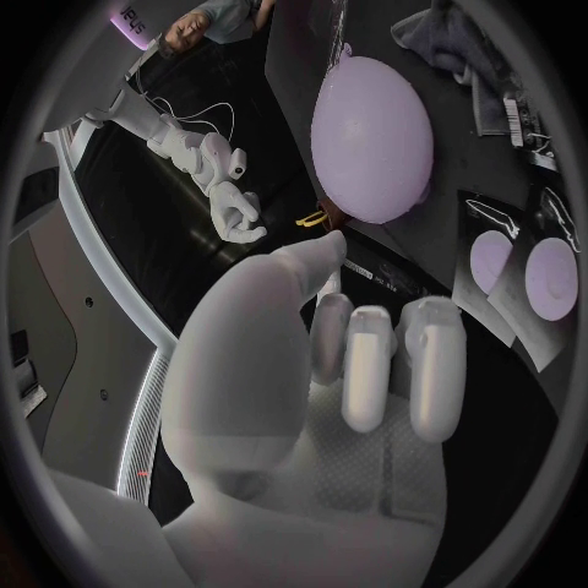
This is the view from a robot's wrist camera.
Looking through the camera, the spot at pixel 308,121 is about 39.5 cm away.
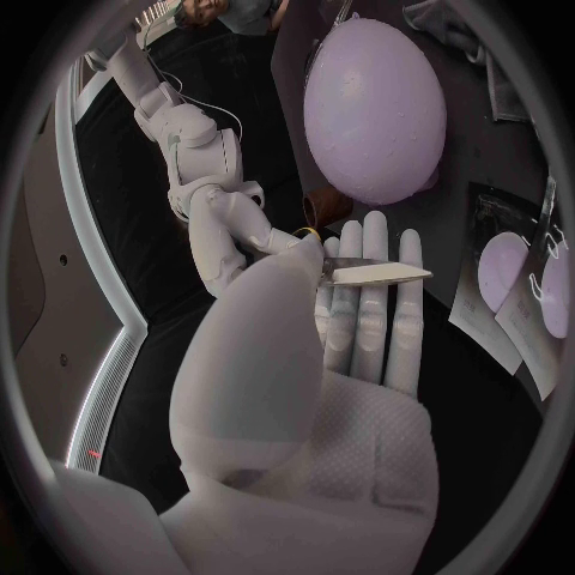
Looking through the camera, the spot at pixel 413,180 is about 11.2 cm away.
